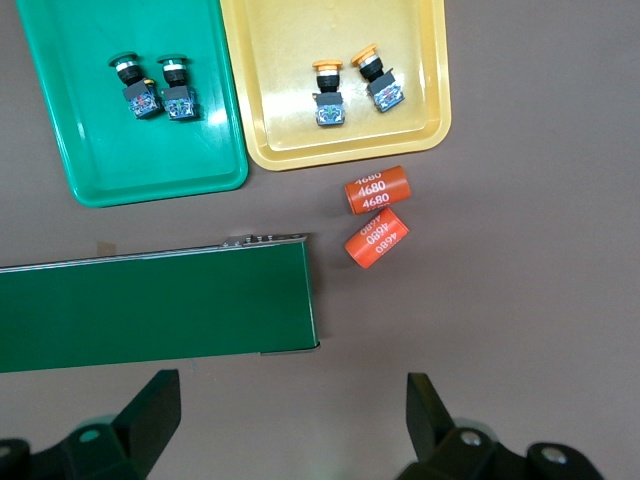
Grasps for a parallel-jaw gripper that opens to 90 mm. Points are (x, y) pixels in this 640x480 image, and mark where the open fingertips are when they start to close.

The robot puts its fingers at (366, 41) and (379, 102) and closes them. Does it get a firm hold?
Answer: No

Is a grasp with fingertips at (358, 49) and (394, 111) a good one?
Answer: Yes

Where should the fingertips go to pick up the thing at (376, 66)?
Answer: [[358, 92], [395, 69]]

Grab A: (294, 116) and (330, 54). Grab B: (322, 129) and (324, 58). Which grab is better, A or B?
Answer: B

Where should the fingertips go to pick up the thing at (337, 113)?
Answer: [[309, 96], [349, 93]]

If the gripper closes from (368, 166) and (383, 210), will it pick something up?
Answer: Yes

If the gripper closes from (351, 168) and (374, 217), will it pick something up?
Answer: Yes

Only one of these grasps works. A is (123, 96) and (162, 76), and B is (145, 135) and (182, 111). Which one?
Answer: A

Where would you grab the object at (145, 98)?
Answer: [[112, 85], [159, 68]]

